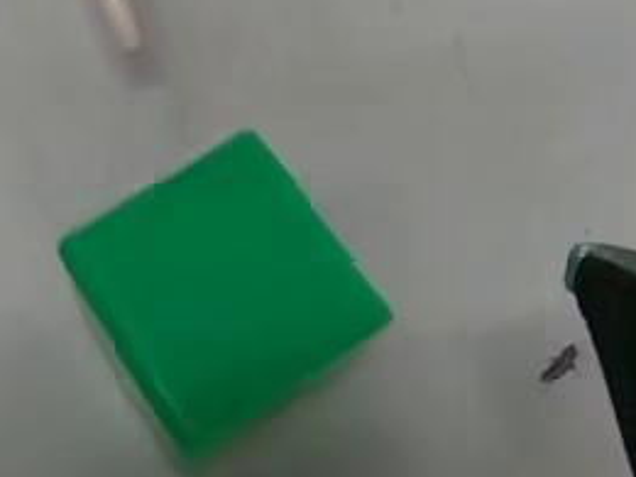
<question>What's the distance between the spot at pixel <417, 365> and the spot at pixel <336, 96> (mm)? Number only.</question>
<answer>43</answer>
<question>Please report the distance between the lens and the spot at pixel <284, 35>. Use mm. Number only.</question>
<answer>148</answer>
<question>Does the spot at pixel <47, 370> fall at a range of less than 300 mm from the camera? Answer yes or no.</question>
<answer>yes</answer>
<question>Compare the spot at pixel <417, 365> with the spot at pixel <304, 353>: which one is closer to the camera?</question>
<answer>spot at pixel <304, 353></answer>
<question>which of the spot at pixel <192, 228> and the spot at pixel <387, 62> does the camera see from farther away</question>
<answer>spot at pixel <387, 62></answer>
